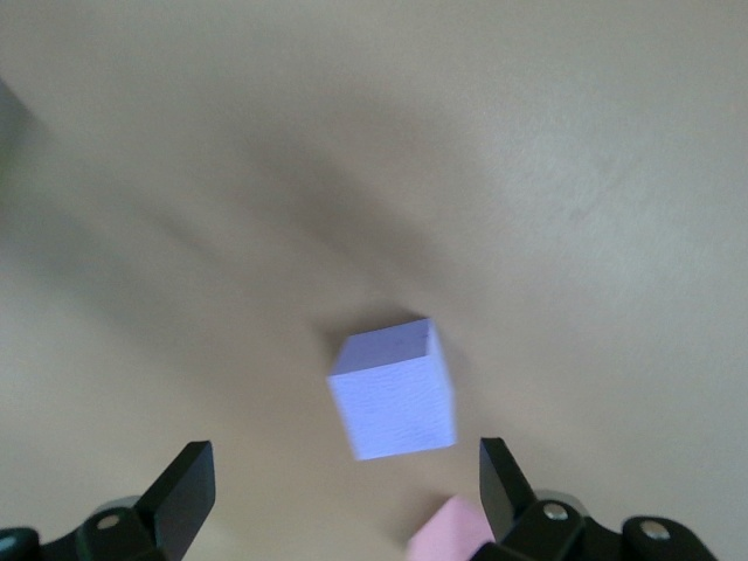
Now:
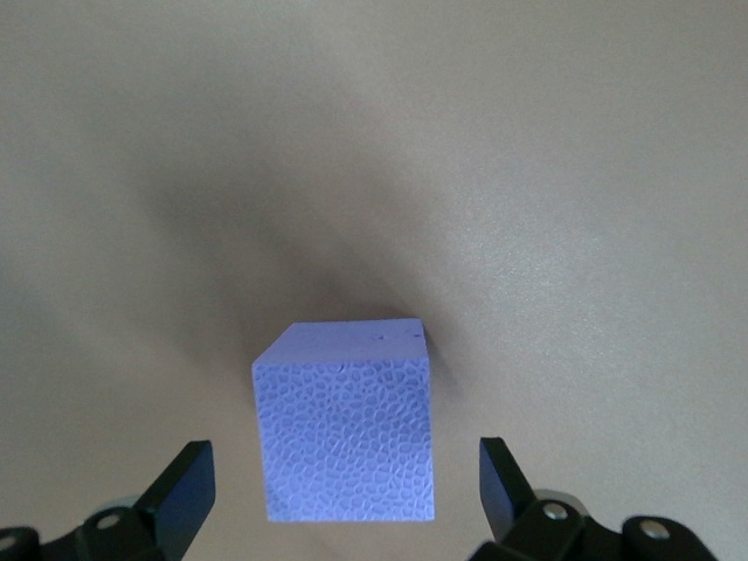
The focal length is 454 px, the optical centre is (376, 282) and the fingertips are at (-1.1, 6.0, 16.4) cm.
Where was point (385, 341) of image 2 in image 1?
[404, 344]
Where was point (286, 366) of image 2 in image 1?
[349, 373]
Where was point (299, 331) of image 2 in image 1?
[352, 342]
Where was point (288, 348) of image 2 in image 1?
[346, 358]
